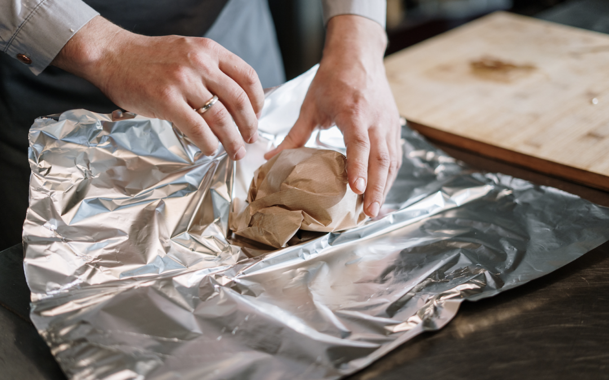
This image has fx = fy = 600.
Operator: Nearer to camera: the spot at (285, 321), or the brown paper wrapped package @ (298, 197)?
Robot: The spot at (285, 321)
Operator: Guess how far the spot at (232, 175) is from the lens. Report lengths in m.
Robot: 0.641 m
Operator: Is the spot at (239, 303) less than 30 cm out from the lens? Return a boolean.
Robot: False
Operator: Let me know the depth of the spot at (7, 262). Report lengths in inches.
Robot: 22.8 in
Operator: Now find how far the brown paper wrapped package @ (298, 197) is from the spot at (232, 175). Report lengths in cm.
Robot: 9.8 cm
